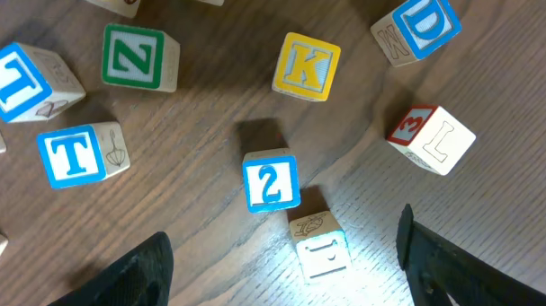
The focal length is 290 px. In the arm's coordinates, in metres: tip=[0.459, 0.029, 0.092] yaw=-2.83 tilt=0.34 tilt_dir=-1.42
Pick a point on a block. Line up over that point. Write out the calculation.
Block: pixel (307, 64)
Spot straight below the gripper: (273, 199)
Offset right in the image: about 0.018 m
Offset up in the image: about 0.074 m
Image right, in the arm's axes = (cos(yaw), sin(yaw)) = (cos(-2.83), sin(-2.83)) = (-0.952, -0.307)
Image up, in the arm's axes = (-sin(yaw), cos(yaw)) = (0.307, -0.952)
Move = offset right * image right + offset up * image up = 0.018 * (-0.952, -0.307) + 0.074 * (0.307, -0.952) = (0.006, -0.076) m
Target = tip + move = (0.459, 0.029) + (0.006, -0.076) = (0.465, -0.047) m
Distance to move = sqrt(0.006^2 + (-0.076)^2) = 0.076 m
Lined up to begin with (within 0.02 m)? 0.076 >= 0.02, so no
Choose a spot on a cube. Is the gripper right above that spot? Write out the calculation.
Cube: pixel (419, 27)
Spot straight below the gripper: (273, 199)
Offset right in the image: about 0.079 m
Offset up in the image: about 0.094 m
Image right, in the arm's axes = (cos(yaw), sin(yaw)) = (cos(-2.83), sin(-2.83)) = (-0.952, -0.307)
Image up, in the arm's axes = (-sin(yaw), cos(yaw)) = (0.307, -0.952)
Move = offset right * image right + offset up * image up = 0.079 * (-0.952, -0.307) + 0.094 * (0.307, -0.952) = (-0.046, -0.114) m
Target = tip + move = (0.459, 0.029) + (-0.046, -0.114) = (0.413, -0.085) m
Distance to move = sqrt((-0.046)^2 + (-0.114)^2) = 0.123 m
Lined up (within 0.02 m)? 0.123 >= 0.02, so no
